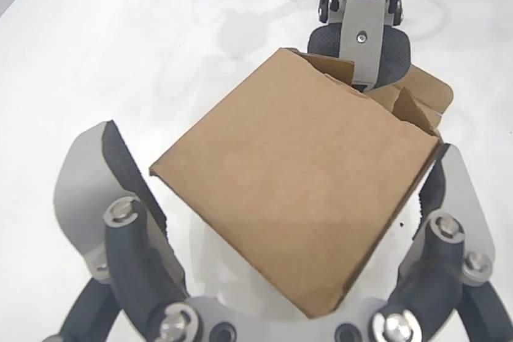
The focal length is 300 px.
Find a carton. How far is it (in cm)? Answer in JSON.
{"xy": [294, 183], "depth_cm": 10.6}
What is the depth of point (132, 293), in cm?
6.4
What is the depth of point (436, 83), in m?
0.214
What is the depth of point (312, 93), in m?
0.127
